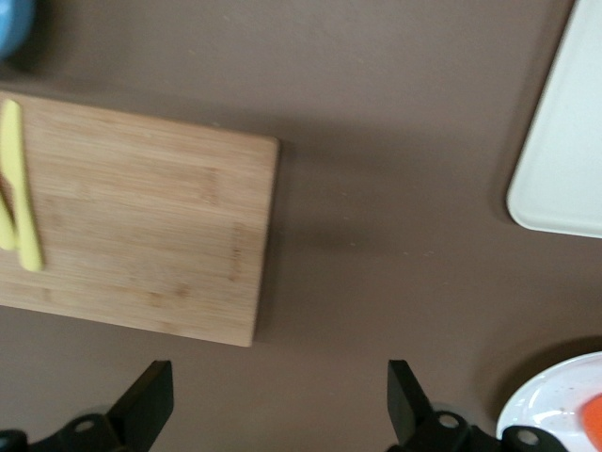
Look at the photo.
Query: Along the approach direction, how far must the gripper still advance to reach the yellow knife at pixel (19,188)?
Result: The approach depth from the fingertips to the yellow knife at pixel (19,188) is about 7.5 inches.
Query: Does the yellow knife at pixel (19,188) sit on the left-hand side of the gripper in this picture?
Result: Yes
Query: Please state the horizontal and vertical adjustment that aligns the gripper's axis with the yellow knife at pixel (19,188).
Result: In the tool frame, pointing the fingers straight at the yellow knife at pixel (19,188) calls for a shift of 10.4 inches left and 3.4 inches up.
